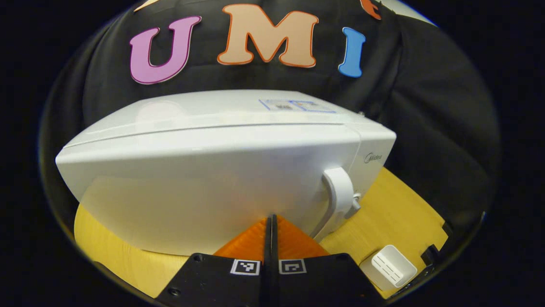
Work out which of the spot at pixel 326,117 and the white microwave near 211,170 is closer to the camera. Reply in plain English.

Checking the spot at pixel 326,117 against the white microwave near 211,170, the one with less depth is the white microwave near 211,170.

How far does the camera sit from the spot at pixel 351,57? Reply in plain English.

Looking through the camera, the spot at pixel 351,57 is about 47.6 cm away.

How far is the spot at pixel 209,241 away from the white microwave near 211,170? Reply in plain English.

The 3D distance between the spot at pixel 209,241 and the white microwave near 211,170 comes to 11.5 cm.

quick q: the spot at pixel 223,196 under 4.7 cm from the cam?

No

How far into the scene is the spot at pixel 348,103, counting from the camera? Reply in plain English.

The distance between the lens and the spot at pixel 348,103 is 59.9 cm.

